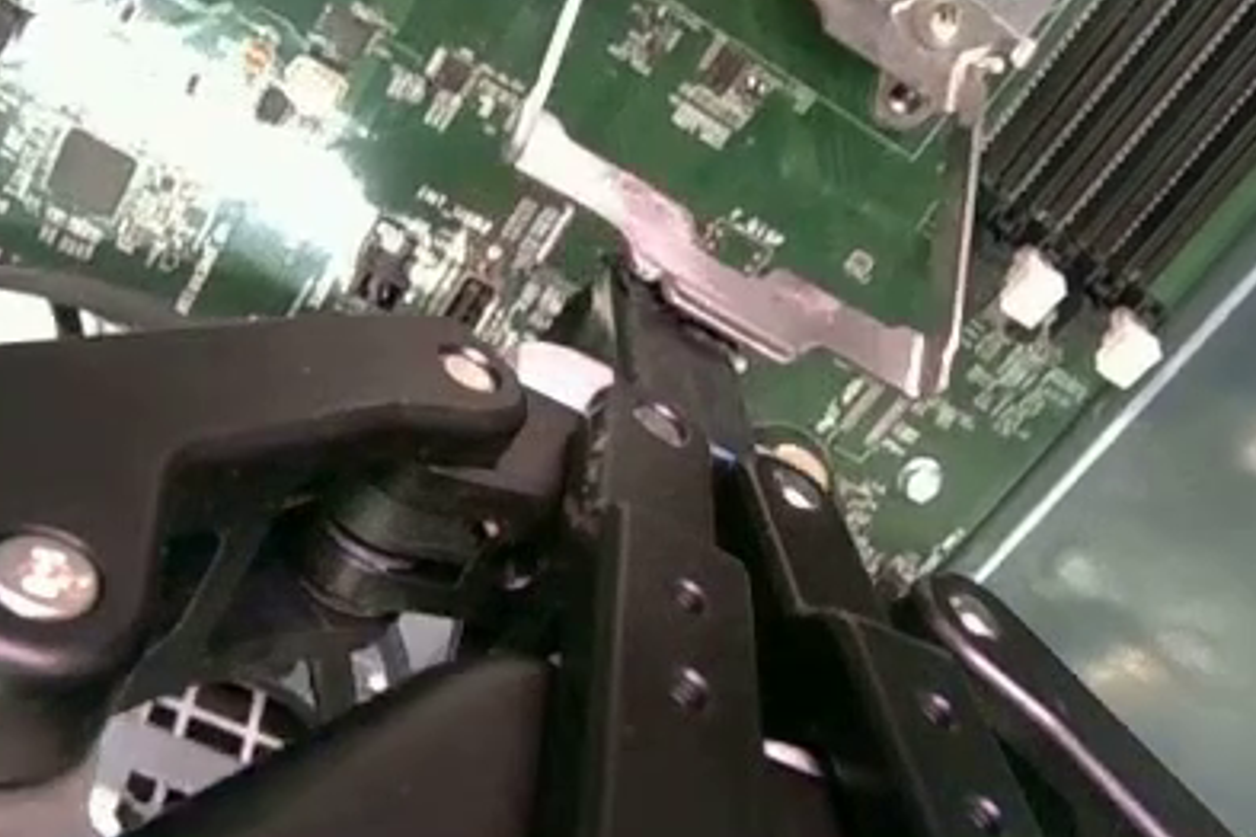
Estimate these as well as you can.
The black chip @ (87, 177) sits 193 millimeters from the camera.
